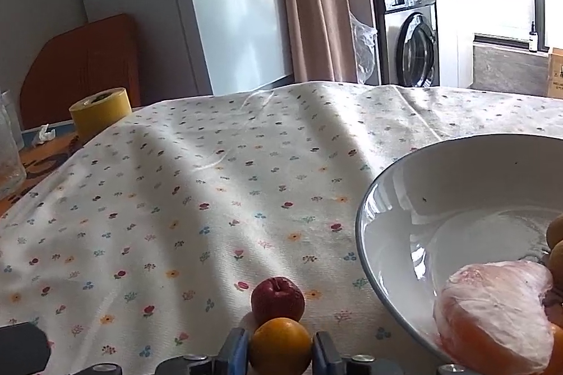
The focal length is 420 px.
Exceeds 9mm in width: the orange seen at column 281, row 343?
yes
Depth of the orange seen at column 281, row 343 from the viewer? Roughly is fine.
Its depth is about 128mm.
Can you tell how far the white bowl is from the camera? Roughly is fine.
Estimated at 229mm.
